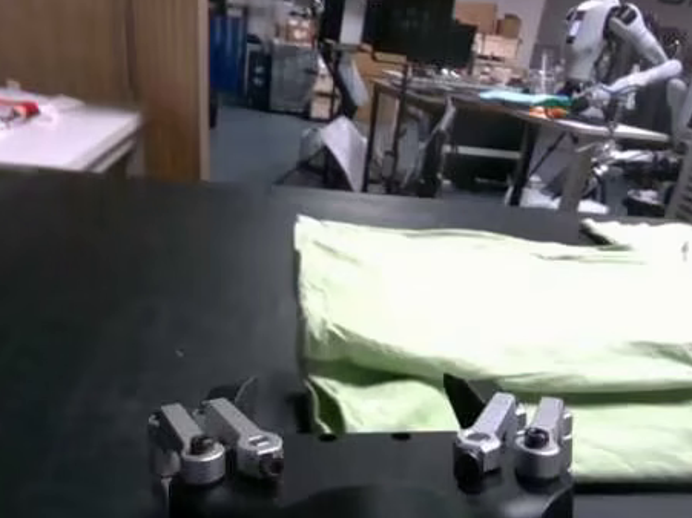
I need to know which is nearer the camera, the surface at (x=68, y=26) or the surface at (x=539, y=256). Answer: the surface at (x=539, y=256)
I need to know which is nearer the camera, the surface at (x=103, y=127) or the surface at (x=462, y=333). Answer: the surface at (x=462, y=333)
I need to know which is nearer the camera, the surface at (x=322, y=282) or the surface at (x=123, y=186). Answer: the surface at (x=322, y=282)
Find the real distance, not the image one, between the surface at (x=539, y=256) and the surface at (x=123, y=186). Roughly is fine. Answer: approximately 44 centimeters
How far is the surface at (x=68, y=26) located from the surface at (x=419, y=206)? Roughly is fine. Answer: approximately 111 centimeters
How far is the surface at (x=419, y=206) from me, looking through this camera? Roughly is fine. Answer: approximately 61 centimeters
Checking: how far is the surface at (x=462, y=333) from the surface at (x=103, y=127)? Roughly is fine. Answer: approximately 75 centimeters
